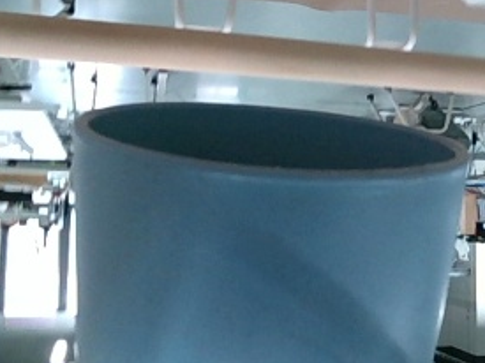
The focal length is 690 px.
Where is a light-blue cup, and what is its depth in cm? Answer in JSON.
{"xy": [267, 247], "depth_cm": 9.6}
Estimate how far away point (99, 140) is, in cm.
10.5
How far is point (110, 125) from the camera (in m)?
0.132
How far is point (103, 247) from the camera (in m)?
0.107
